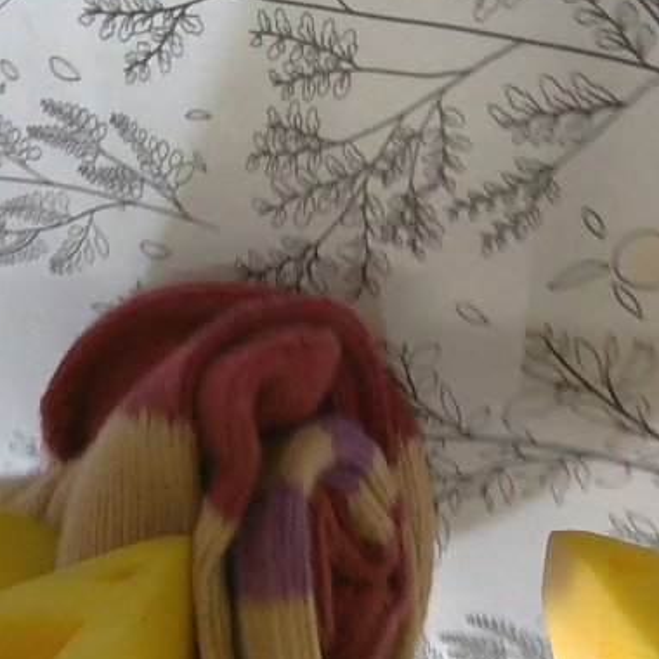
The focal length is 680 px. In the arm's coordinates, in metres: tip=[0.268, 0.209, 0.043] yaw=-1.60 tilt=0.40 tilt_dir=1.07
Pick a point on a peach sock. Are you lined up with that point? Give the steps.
Peach sock: at (273, 465)
Where the gripper would land: (391, 534)
Offset right in the image ≈ -0.013 m
Offset up in the image ≈ 0.014 m
Image right, in the arm's axes = (cos(yaw), sin(yaw)) = (cos(-1.60), sin(-1.60)) = (-0.029, -1.000)
Image up, in the arm's axes = (-sin(yaw), cos(yaw)) = (1.000, -0.029)
Move = offset right * image right + offset up * image up = -0.013 * (-0.029, -1.000) + 0.014 * (1.000, -0.029) = (0.014, 0.013) m
Target = tip + move = (0.268, 0.209) + (0.014, 0.013) = (0.282, 0.222) m
Length of the move = sqrt(0.014^2 + 0.013^2) = 0.019 m
Lined up (within 0.02 m)? 0.019 < 0.02, so yes
